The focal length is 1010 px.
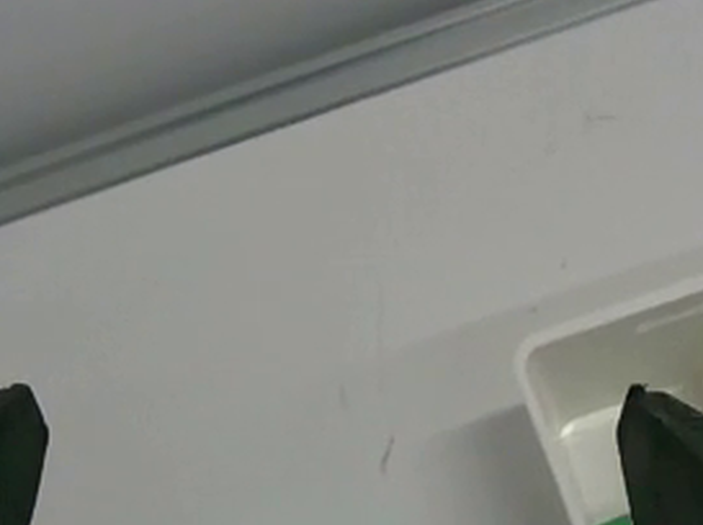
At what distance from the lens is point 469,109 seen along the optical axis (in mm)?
584

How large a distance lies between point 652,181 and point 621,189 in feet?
0.055

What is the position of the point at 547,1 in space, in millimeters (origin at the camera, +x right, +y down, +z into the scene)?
(119, -158, 612)

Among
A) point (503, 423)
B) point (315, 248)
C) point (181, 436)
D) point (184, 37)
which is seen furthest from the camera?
point (184, 37)

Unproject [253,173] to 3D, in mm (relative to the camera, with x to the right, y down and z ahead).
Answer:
(-57, -52, 594)

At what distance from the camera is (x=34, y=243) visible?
0.603 meters

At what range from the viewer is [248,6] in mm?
602

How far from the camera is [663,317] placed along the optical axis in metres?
0.416

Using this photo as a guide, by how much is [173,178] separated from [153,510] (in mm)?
201

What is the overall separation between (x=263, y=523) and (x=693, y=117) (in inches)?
12.41

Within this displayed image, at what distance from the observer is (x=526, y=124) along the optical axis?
0.571 m

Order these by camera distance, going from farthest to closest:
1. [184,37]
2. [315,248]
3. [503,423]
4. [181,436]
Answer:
[184,37] → [315,248] → [181,436] → [503,423]

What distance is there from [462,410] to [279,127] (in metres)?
0.217

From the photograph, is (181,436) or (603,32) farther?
(603,32)

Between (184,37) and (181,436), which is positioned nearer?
(181,436)

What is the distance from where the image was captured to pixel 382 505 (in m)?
0.483

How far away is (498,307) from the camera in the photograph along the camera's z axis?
520 mm

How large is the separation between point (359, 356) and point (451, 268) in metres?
0.068

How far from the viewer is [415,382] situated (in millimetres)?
510

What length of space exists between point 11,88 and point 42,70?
0.023m

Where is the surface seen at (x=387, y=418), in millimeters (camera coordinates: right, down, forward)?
(18, 78, 504)

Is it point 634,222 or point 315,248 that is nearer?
point 634,222

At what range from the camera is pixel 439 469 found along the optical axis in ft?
1.593
